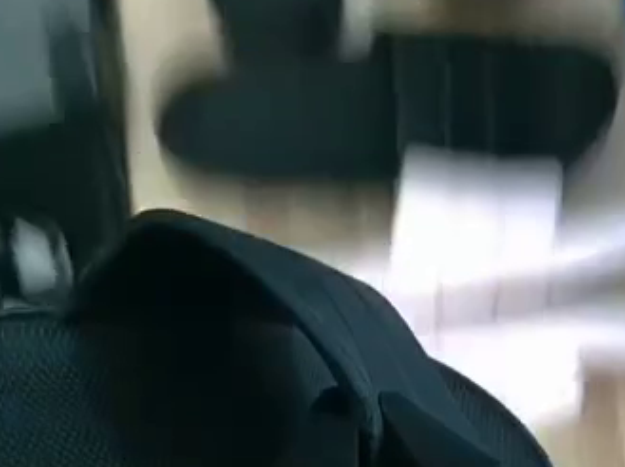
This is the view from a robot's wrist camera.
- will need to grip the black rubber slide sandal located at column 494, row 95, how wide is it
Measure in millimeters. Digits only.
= 85
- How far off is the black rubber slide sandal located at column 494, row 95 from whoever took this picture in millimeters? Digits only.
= 337
